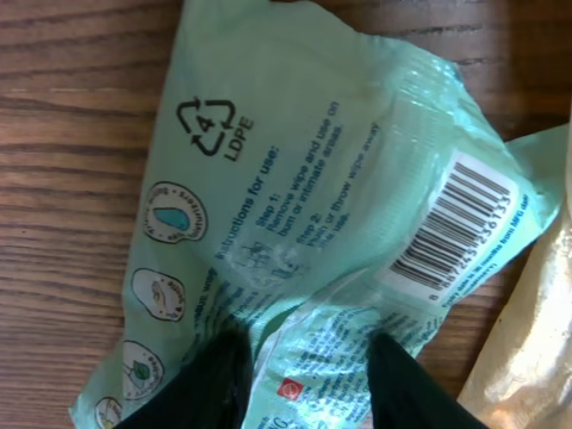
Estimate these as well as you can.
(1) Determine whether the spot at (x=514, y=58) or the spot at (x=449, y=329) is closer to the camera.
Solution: the spot at (x=514, y=58)
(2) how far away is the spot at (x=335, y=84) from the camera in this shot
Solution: 2.7 inches
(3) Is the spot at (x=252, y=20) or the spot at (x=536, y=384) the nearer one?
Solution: the spot at (x=252, y=20)
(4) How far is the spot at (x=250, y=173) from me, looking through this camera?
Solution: 2.8 inches
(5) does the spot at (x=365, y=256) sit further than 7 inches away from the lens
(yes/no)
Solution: no
